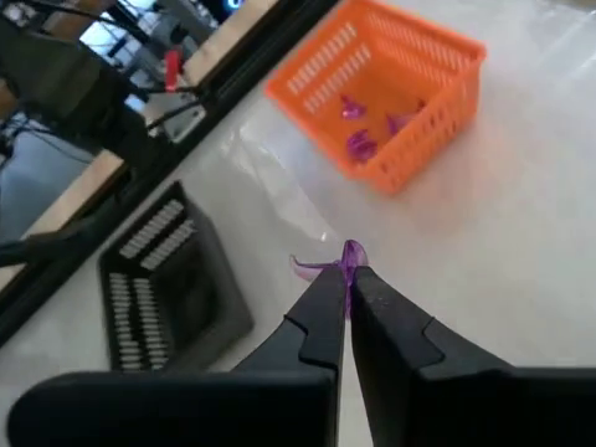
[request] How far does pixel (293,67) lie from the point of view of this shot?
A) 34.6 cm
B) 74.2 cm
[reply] A)
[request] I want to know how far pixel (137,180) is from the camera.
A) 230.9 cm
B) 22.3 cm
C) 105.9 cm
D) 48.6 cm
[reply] D)
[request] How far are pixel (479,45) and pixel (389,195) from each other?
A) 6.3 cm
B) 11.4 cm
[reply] B)
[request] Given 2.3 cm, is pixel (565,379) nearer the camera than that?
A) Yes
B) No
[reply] B)
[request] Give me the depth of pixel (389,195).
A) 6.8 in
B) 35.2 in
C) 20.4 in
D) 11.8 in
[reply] D)
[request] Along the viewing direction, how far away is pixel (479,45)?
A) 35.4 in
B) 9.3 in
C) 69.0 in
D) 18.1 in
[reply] B)
